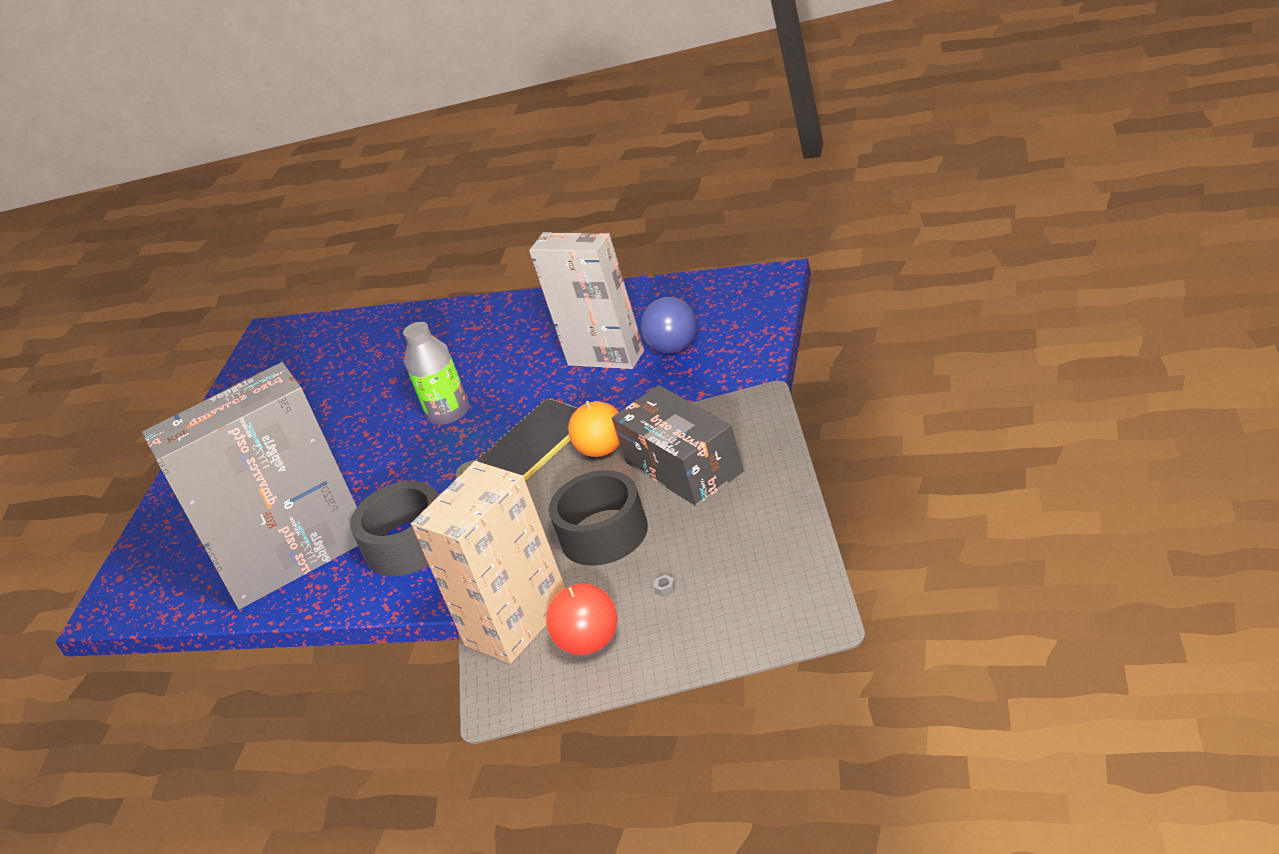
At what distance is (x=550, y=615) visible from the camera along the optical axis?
5.070ft

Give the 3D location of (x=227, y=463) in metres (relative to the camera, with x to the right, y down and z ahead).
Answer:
(-0.425, 0.038, 1.669)

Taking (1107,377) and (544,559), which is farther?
(1107,377)

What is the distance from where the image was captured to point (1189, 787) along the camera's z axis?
2007 mm

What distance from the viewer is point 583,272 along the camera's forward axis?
186.0 centimetres

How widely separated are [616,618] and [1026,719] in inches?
32.66

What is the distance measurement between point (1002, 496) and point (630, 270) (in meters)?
1.068

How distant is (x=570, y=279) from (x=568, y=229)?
162.9 centimetres

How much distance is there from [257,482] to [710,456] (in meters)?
0.476

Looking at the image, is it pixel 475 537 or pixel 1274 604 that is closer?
pixel 475 537

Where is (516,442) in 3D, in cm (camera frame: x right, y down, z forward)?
(-14.1, 1.8, 185.4)

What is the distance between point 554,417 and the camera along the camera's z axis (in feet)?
6.148

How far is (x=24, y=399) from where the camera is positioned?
11.427 ft

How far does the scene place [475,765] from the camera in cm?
232.9

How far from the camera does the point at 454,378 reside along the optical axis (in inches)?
75.45

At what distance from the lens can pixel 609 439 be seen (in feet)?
5.826
